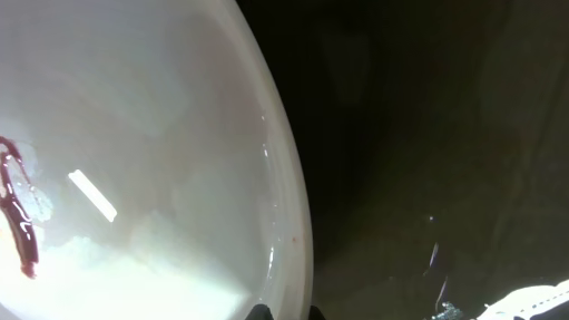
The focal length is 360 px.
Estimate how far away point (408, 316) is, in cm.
10.6
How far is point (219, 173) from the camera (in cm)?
9.7
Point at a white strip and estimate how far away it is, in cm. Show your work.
Location: (78, 178)
Edges: (72, 172), (114, 217)
Size in pixels = √((114 − 72)² + (217 − 172)²) = 62 px
Physical size ≈ 1.9 cm
Distance = focal length × physical size / size in pixels = 360 × 1.9 / 62 = 11.0 cm
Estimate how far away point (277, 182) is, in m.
0.093
